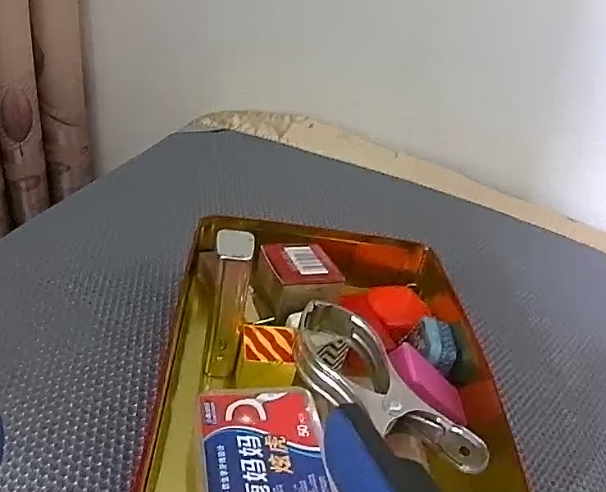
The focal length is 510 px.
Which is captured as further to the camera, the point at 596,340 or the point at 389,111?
the point at 389,111

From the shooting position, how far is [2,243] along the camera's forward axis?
414 mm

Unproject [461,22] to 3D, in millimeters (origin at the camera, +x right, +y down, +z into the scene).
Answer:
(225, -288, 603)

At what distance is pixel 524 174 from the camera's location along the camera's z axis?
66.8 cm

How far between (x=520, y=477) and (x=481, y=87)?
1.754 ft

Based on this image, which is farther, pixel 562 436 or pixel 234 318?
pixel 562 436

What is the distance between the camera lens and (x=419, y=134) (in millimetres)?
694

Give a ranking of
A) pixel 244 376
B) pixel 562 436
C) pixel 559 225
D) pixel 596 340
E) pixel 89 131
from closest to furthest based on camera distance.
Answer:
pixel 244 376, pixel 562 436, pixel 596 340, pixel 559 225, pixel 89 131

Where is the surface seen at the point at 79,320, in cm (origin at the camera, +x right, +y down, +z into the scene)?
(-18.1, 6.1, 38.0)

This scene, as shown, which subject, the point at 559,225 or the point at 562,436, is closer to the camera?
the point at 562,436

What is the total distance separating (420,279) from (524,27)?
1.320ft

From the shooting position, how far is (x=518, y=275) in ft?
1.938

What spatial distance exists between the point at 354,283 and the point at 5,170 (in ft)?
2.048

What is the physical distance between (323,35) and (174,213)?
1.125 ft

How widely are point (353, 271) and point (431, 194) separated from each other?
1.064 feet

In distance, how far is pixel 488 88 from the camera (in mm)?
633

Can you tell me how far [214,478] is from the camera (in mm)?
213

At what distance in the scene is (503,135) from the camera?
2.151 feet

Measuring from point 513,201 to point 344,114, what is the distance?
276mm

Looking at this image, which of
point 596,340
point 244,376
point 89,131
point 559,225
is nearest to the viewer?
point 244,376

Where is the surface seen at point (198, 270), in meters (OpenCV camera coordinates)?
(-0.078, 0.018, 0.375)

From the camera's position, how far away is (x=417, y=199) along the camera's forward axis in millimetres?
674

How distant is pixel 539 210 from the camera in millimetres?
682
